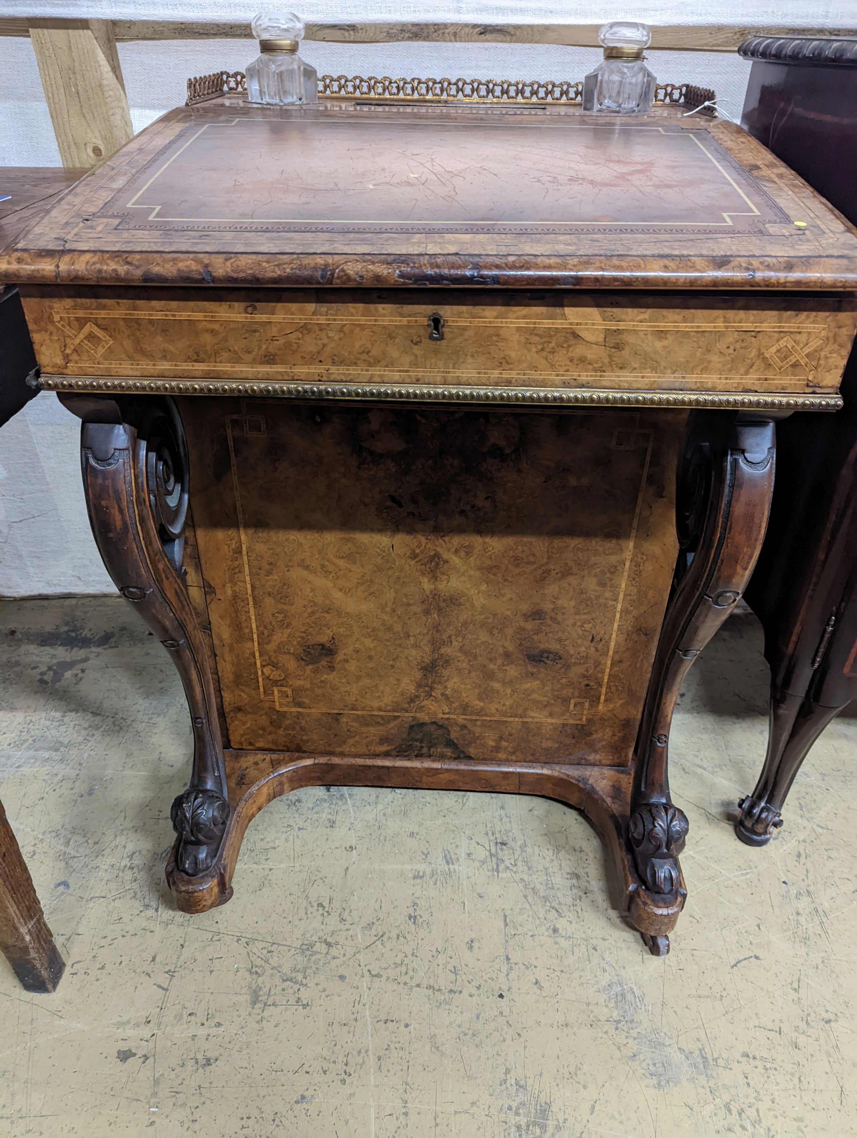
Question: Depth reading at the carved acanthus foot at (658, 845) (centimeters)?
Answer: ~103.0 cm.

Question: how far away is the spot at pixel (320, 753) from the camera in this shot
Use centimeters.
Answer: ~117.7 cm.

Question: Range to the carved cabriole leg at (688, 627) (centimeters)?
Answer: ~93.9 cm.

